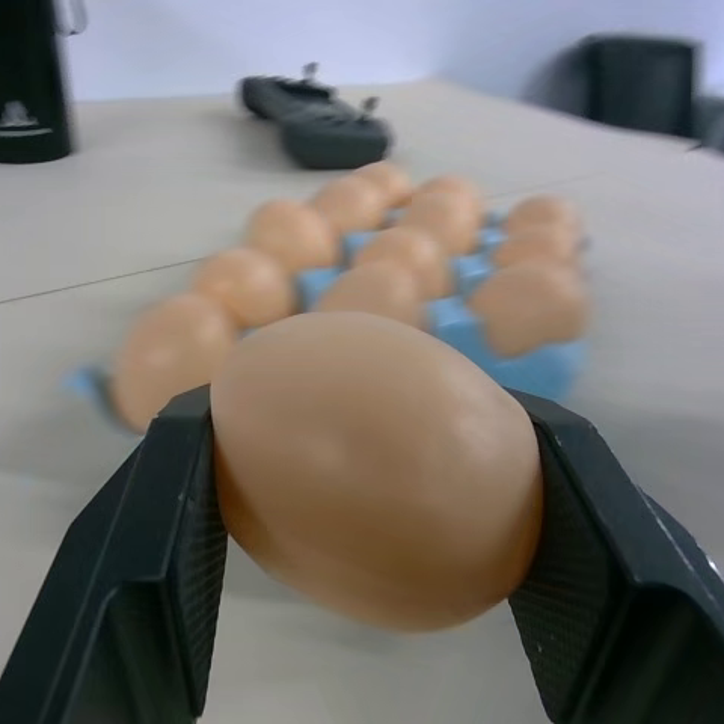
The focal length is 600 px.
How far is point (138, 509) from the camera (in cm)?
6.6
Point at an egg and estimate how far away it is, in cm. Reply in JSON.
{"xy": [380, 481], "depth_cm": 7.0}
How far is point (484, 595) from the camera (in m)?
0.072
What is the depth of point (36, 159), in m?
0.446
